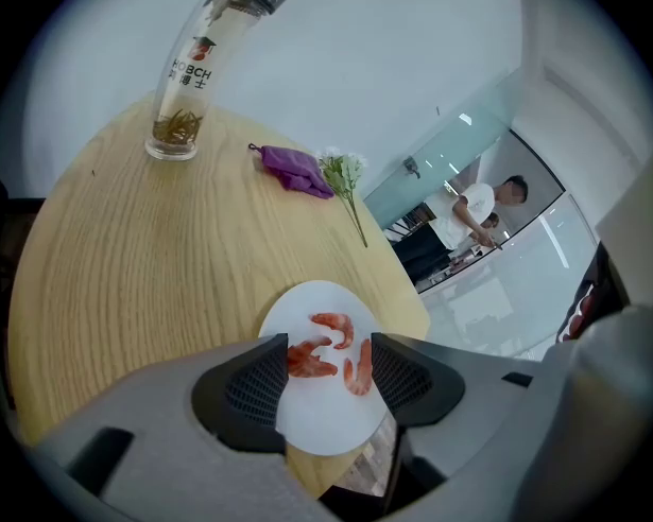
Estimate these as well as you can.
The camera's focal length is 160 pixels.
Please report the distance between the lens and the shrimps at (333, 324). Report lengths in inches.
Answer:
5.7 inches
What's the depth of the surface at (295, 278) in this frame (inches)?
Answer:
6.1 inches
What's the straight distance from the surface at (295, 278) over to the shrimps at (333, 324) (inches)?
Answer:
2.3 inches
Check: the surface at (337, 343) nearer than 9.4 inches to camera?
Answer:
yes
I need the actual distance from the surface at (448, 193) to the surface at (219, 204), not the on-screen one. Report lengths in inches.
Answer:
151.5 inches
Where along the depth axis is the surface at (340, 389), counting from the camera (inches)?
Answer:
4.5 inches
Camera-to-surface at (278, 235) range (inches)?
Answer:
6.7 inches
